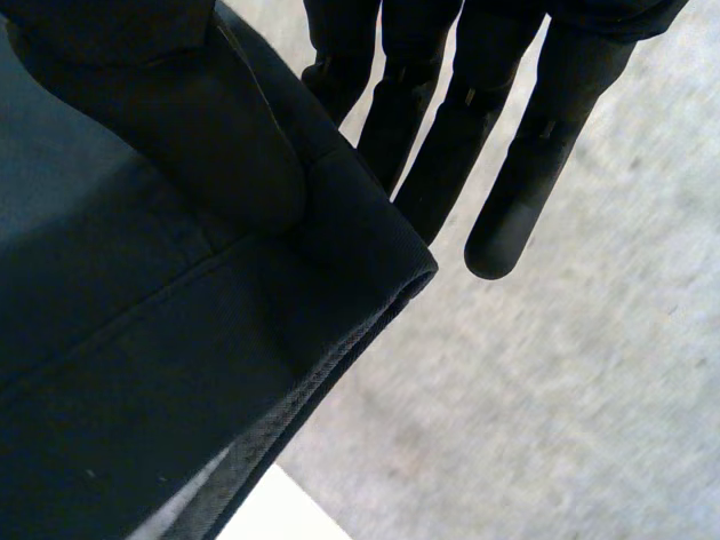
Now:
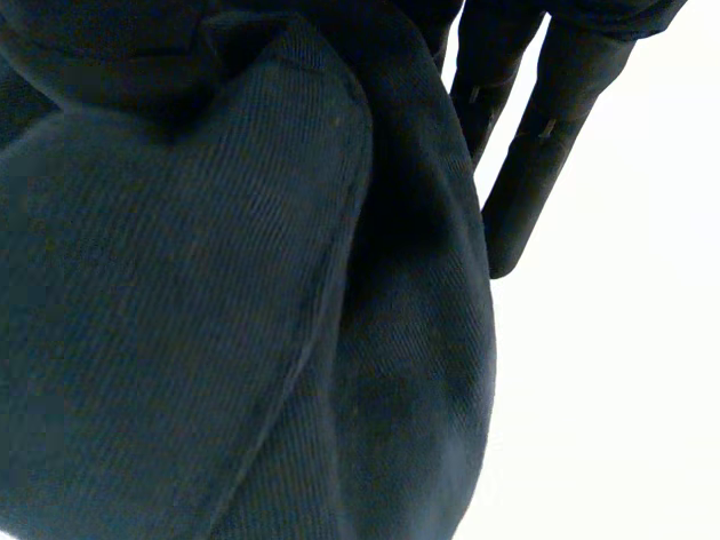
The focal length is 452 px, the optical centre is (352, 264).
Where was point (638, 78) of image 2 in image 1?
out of view
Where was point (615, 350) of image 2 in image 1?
out of view
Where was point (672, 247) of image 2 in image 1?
out of view
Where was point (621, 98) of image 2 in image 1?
out of view
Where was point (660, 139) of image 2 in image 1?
out of view
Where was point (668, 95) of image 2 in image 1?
out of view
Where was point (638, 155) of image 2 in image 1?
out of view
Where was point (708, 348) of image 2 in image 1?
out of view
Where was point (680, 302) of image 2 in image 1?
out of view
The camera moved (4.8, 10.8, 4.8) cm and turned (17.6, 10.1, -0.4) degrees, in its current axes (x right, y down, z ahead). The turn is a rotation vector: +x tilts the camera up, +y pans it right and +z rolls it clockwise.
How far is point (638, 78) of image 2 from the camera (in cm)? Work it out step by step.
In image 1: out of view, so can't triangulate
Estimated depth ≈ 58.6 cm
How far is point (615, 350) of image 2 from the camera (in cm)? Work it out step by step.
In image 1: out of view, so can't triangulate
Estimated depth ≈ 50.4 cm
